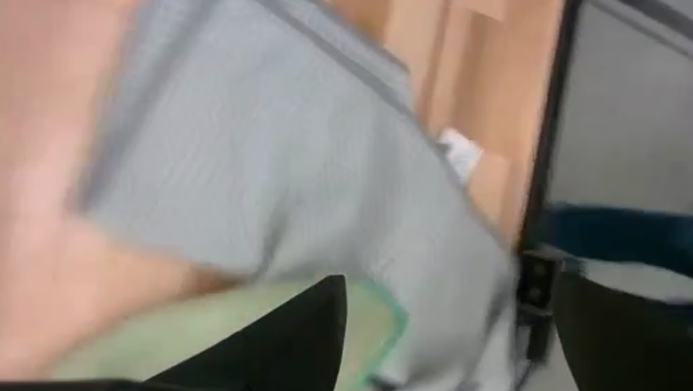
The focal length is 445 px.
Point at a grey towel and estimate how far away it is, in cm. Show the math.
Position in the image: (293, 183)
Endpoints: (127, 60), (515, 310)
Span in the image = sqrt((515 - 127)**2 + (310 - 60)**2) = 462 px
Actual span ~ 31.1 cm
Depth = focal length * actual span / span in the image = 445 * 31.1 / 462 = 30.0 cm
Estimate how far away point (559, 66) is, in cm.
37.0
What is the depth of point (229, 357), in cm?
6.5
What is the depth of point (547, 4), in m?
0.36
